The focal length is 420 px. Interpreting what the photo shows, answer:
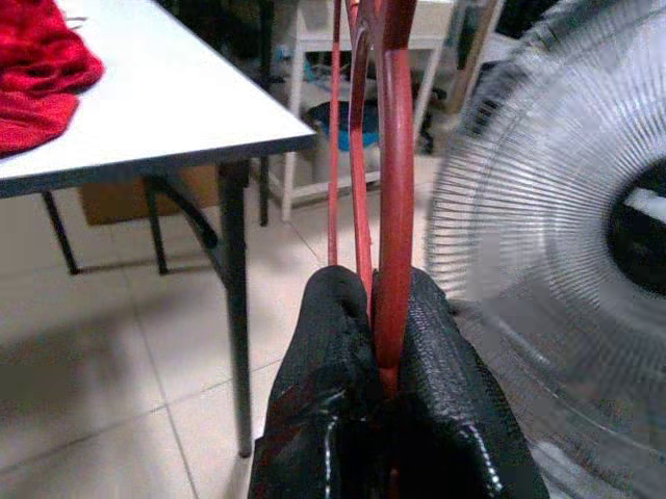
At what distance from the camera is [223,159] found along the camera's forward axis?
39.0 centimetres

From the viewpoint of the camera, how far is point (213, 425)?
893mm

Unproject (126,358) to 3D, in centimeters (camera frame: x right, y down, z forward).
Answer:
(-47.7, 26.1, 98.1)

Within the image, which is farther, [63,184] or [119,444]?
[119,444]

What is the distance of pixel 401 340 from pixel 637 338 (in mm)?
312

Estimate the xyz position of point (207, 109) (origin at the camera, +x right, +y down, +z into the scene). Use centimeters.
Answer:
(-12.8, -14.4, 43.6)

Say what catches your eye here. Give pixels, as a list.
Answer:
- red hanger (394,156)

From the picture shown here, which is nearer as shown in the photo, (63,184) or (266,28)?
(63,184)

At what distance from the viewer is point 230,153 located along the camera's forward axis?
1.277ft

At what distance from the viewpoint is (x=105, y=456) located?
2.737ft

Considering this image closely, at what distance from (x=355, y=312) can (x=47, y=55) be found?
484mm

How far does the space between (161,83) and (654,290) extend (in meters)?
0.501

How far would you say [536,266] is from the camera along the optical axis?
0.355m

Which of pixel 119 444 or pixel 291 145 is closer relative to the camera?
pixel 291 145

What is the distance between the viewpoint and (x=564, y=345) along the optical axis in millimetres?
346

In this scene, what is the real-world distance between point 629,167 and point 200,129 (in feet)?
1.170

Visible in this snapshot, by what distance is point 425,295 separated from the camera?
0.237ft

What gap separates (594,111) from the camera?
31.5 centimetres
